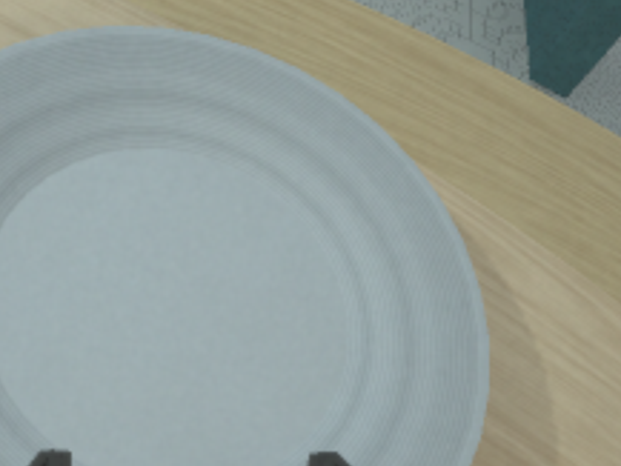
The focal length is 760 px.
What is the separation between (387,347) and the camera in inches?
9.16

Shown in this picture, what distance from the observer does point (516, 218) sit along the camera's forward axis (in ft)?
0.99

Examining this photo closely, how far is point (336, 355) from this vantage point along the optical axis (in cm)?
23.0

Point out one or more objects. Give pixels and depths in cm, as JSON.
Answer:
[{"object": "plate", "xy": [155, 321], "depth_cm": 21.3}]

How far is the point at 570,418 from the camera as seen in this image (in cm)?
25.9

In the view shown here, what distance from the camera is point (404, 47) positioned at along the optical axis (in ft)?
1.09

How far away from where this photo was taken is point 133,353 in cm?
20.5

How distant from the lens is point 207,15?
29.7 cm

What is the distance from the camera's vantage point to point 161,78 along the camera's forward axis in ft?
0.82
